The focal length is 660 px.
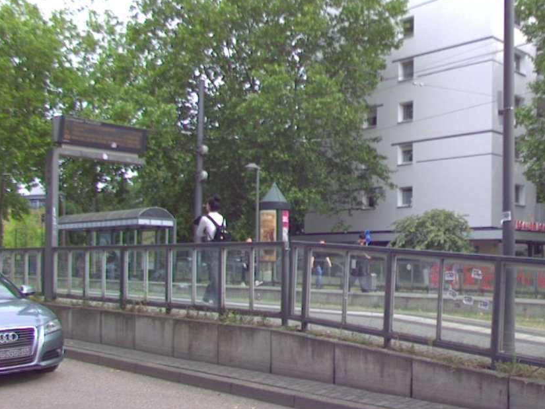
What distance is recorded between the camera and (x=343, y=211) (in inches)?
1859

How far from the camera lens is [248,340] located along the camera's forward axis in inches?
298

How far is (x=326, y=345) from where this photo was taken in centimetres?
657

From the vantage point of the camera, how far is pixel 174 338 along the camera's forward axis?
8763mm

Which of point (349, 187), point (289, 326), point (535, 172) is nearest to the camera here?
point (289, 326)

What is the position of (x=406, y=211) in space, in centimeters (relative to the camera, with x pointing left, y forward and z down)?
(-886, 4268, 38)

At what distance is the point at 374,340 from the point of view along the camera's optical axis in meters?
6.36

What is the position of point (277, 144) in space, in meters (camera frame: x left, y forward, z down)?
(-0.42, 42.49, -3.66)

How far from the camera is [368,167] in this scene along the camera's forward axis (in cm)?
3918

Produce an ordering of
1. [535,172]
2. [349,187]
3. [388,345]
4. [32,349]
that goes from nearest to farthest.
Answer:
[388,345]
[32,349]
[535,172]
[349,187]

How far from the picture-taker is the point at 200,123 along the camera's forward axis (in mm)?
39367

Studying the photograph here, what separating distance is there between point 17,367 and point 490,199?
33.6 meters

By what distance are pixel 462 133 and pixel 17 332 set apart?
35095 mm

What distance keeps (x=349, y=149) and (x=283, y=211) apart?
425 inches

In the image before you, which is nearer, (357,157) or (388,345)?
(388,345)

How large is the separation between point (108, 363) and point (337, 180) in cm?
3121

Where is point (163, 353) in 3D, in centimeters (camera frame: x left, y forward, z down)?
(141, 898, 193)

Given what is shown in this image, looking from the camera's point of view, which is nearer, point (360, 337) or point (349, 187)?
point (360, 337)

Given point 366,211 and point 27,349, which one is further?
point 366,211

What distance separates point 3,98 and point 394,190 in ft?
79.5

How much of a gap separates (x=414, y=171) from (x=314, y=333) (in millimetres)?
36687

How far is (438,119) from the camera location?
41.2 meters

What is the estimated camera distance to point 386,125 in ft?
146
